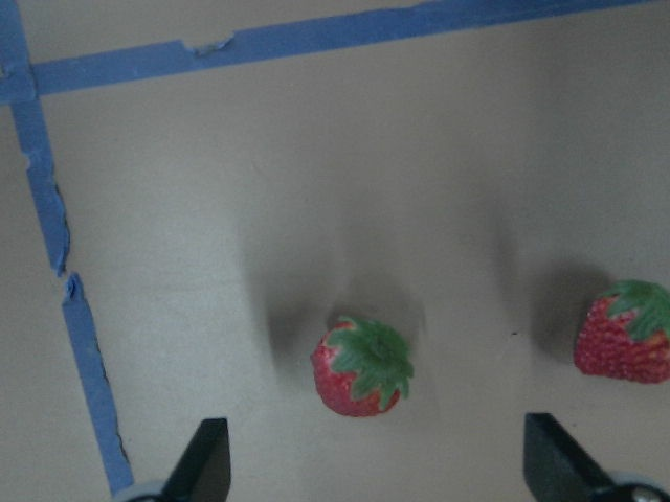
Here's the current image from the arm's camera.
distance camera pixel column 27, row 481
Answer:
18.4 centimetres
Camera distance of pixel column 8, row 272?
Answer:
16.7 centimetres
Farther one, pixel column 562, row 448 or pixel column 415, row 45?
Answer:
pixel column 415, row 45
